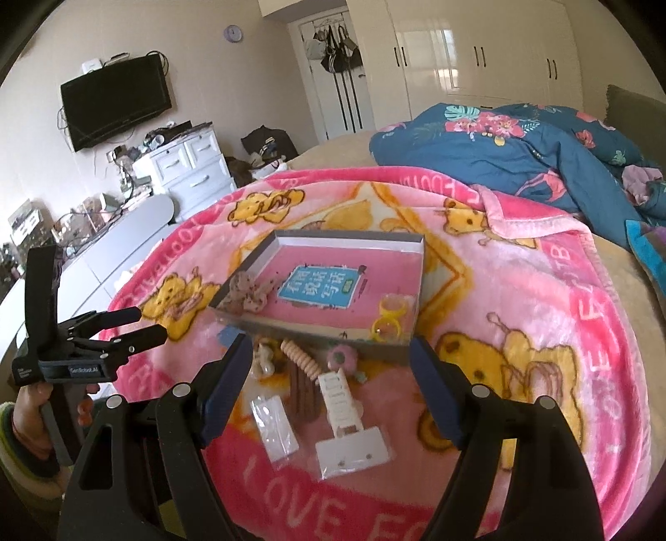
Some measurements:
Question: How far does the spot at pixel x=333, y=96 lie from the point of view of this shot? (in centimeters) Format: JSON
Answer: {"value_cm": 282.3}

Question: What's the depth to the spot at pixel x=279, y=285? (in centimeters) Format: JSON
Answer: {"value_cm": 43.7}

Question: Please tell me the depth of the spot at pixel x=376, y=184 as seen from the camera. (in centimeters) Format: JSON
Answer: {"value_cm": 62.1}

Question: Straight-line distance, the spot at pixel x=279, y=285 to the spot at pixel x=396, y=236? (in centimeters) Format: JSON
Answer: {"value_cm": 22.2}

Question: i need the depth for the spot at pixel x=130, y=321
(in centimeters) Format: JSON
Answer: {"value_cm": 23.1}

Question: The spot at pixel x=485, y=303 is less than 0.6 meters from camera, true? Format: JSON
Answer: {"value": true}

